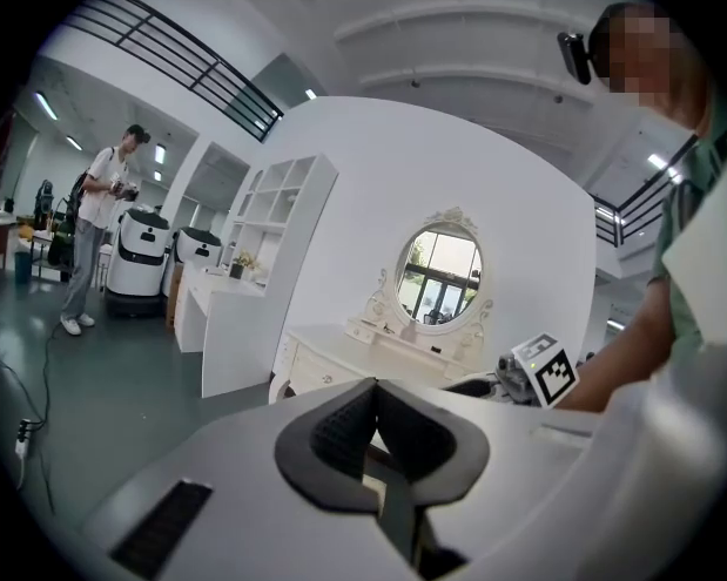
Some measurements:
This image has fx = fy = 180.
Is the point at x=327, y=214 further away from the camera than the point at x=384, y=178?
yes
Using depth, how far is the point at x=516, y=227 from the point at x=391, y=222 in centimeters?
75 cm
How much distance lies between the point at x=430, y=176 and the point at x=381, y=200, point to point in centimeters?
37 cm
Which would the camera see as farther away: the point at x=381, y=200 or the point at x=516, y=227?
the point at x=381, y=200
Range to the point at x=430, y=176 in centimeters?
102 cm
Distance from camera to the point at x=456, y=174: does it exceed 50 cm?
yes
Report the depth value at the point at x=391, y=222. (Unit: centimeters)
110 cm
